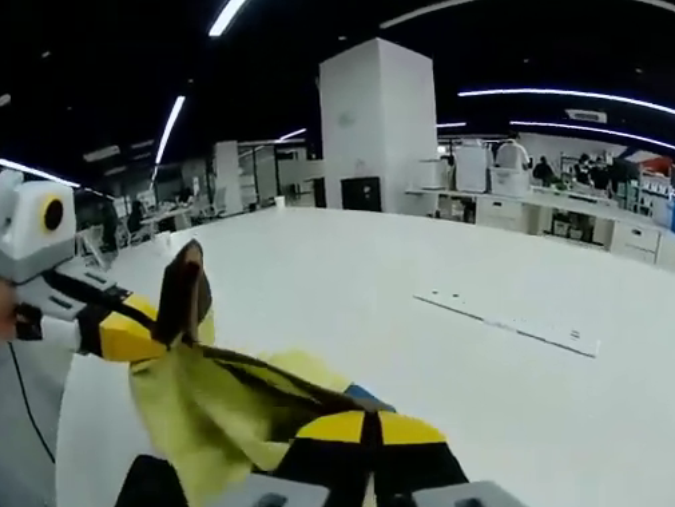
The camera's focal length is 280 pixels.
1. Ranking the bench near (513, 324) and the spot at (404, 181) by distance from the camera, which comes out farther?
The spot at (404, 181), by depth.
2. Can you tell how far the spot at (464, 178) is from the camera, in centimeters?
The spot at (464, 178) sits about 206 centimeters away.
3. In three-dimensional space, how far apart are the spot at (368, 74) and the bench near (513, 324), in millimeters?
Best guess: 2778 millimeters.
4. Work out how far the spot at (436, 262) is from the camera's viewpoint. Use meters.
It's about 0.58 meters away.
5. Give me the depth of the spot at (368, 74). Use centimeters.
Close to 237 centimeters.
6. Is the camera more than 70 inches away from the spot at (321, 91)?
yes
